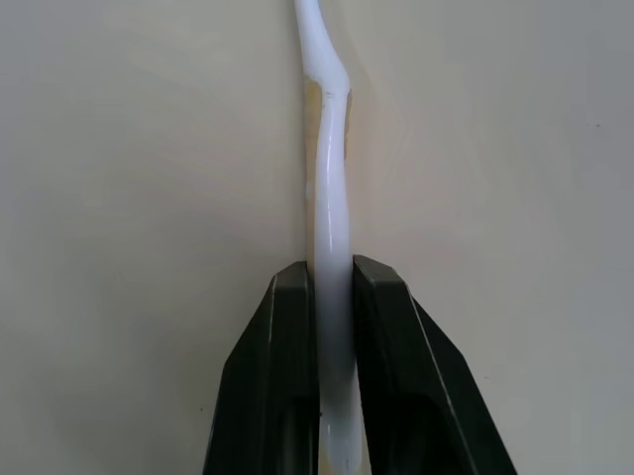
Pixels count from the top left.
How far off is pixel (x=398, y=143) from whoever took this picture, in cm? Number only. -> 10.0
depth of pixel (x=232, y=93)
Give it in cm. Number only. -> 9.9
How far does the camera sit from pixel (x=241, y=188), in cm? Number only. -> 10.0
